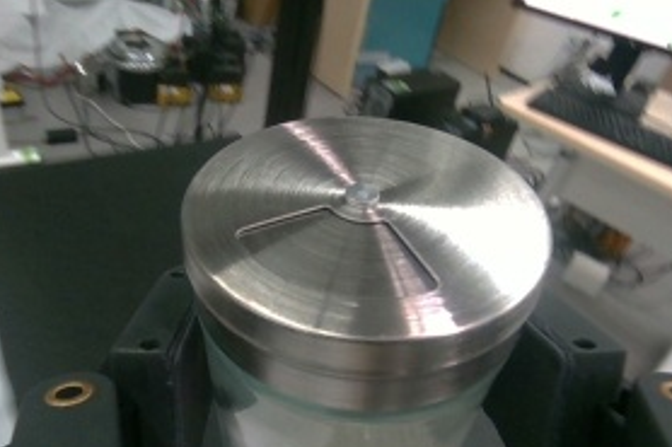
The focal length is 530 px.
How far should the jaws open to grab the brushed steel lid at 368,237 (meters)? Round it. I'd say 0.05 meters.
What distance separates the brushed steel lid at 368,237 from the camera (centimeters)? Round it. Around 8 centimeters.
